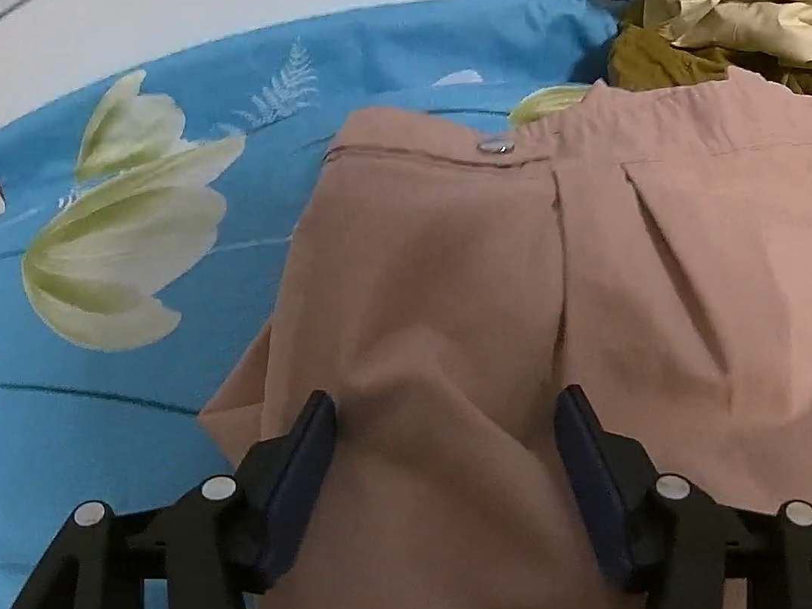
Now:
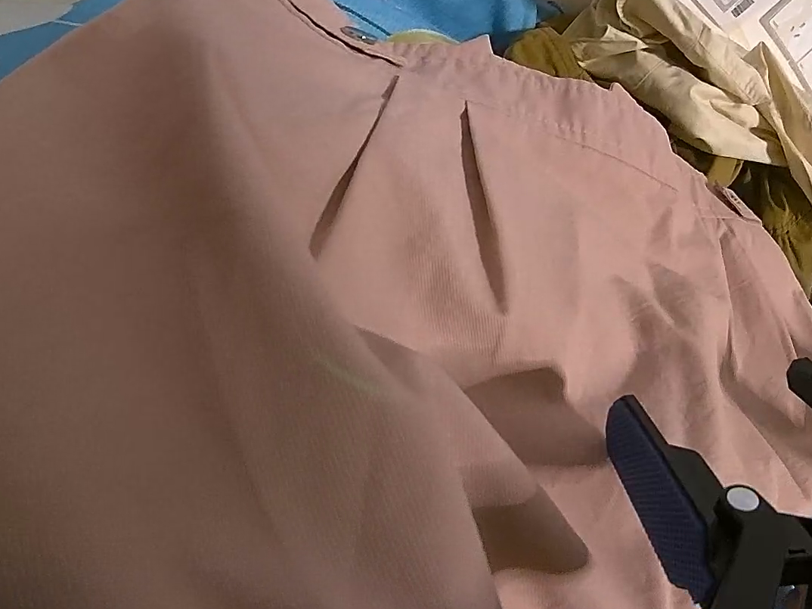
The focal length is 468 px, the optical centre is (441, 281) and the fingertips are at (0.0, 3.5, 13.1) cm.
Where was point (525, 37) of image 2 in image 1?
[617, 48]
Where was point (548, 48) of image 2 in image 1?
[643, 48]
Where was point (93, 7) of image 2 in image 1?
[237, 222]
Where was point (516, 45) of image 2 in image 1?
[614, 59]
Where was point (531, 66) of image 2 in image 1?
[646, 84]
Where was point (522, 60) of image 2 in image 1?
[630, 73]
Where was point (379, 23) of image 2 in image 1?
[493, 108]
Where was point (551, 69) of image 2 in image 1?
[659, 69]
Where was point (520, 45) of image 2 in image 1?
[618, 59]
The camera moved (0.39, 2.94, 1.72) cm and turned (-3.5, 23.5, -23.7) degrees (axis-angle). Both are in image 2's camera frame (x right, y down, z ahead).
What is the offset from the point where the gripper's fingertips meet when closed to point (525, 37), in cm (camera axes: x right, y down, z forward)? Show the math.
In image 1: (617, 48)
Lens distortion: too large to triangulate
Depth: about 29.3 cm
Right of the camera: about 5.9 cm
Down from the camera: about -17.1 cm
From the fingertips = (right, down, depth) - fingertips = (5.9, -17.1, 29.3) - (0.0, 3.5, 13.1) = (5.9, -20.6, 16.2) cm
Would the fingertips close on that exact spot? no
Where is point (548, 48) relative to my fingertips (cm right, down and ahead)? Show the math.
In image 1: (643, 48)
Lens distortion: too large to triangulate
Depth: about 29.3 cm
Right of the camera: about 7.5 cm
Down from the camera: about -16.3 cm
From the fingertips = (right, down, depth) - fingertips = (7.5, -16.3, 29.3) - (0.0, 3.5, 13.1) = (7.5, -19.8, 16.2) cm
Would the fingertips close on that exact spot? no
